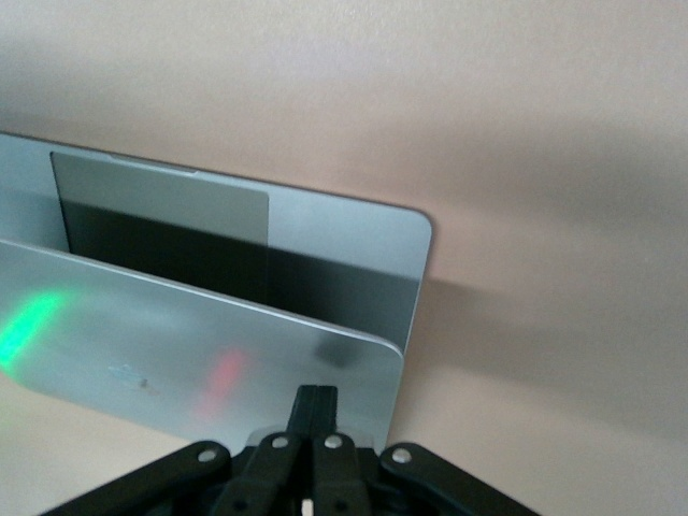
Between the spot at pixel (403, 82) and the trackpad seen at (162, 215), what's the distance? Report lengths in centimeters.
Between the spot at pixel (403, 82) and the trackpad seen at (162, 215), the distance is 14.9 centimetres.
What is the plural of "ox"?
The plural of "ox" is "oxen".
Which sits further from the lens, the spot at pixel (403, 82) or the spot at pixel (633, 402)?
Checking the spot at pixel (633, 402) against the spot at pixel (403, 82), the farther from the camera turns out to be the spot at pixel (633, 402).
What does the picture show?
A silver laptop sits on a pale beige surface, with a black gripper at the bottom edge and green and red light on the laptop's lid.
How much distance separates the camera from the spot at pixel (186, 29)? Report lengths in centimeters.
Relative to the camera, the spot at pixel (186, 29) sits at a depth of 19.4 centimetres.
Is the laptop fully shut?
No, it is partly open.
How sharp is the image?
It is somewhat soft and grainy, without much fine detail.
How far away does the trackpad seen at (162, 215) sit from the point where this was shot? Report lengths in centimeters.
The trackpad seen at (162, 215) appears at a camera distance of 23.4 centimetres.
